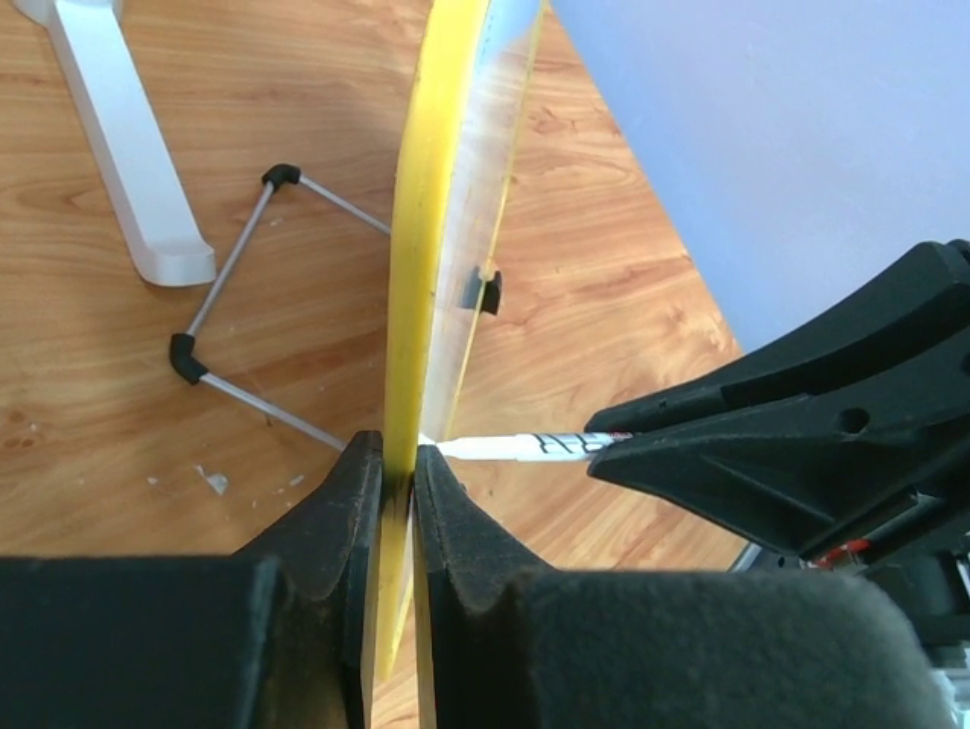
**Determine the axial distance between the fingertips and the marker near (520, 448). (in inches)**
1.9 in

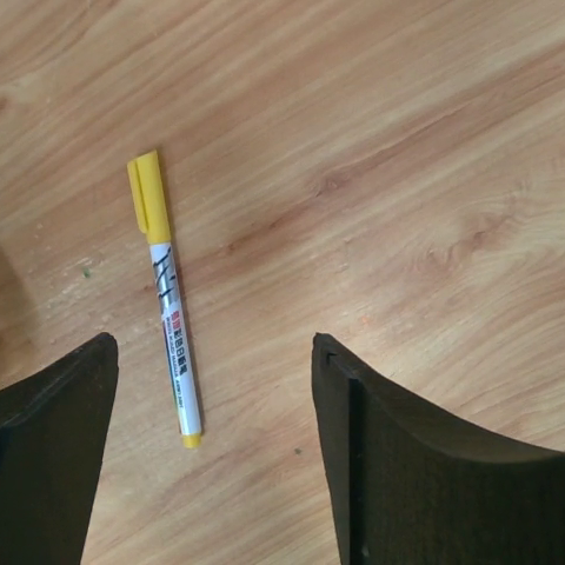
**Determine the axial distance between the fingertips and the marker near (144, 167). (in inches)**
4.0 in

